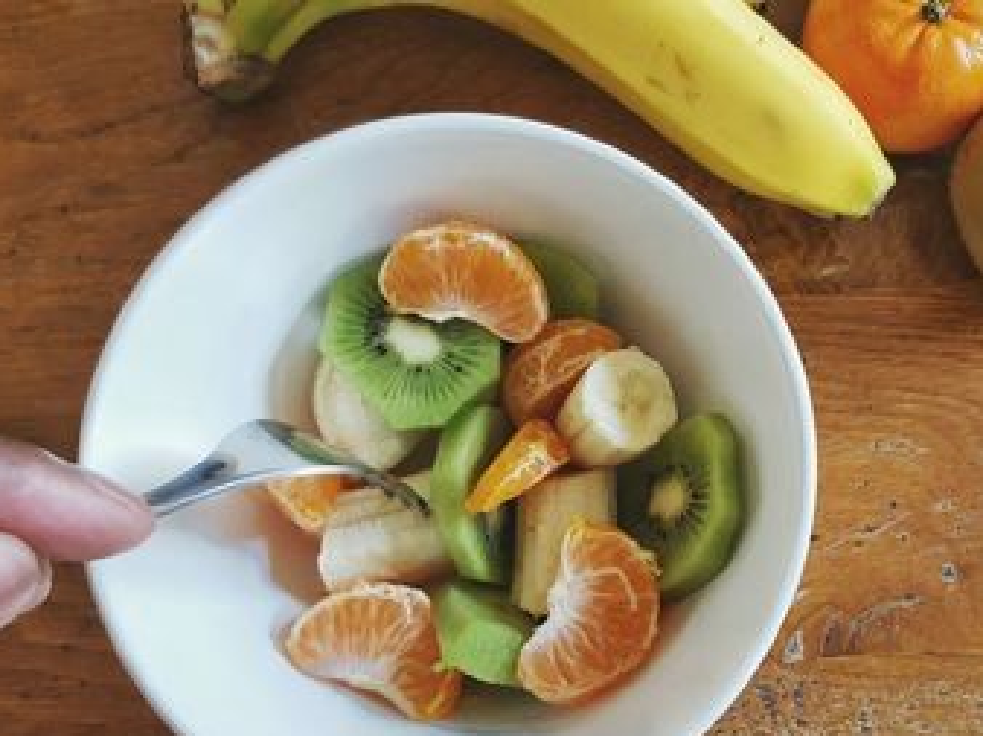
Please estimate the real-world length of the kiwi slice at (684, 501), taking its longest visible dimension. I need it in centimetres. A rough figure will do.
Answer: 4
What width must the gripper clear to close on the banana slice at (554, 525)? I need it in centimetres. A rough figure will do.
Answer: 2
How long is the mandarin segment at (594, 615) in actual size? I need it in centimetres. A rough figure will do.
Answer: 4
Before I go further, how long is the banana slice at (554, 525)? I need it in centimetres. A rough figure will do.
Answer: 4
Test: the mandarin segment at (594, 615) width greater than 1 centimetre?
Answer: Yes.
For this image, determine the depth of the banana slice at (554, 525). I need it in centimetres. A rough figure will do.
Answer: 61
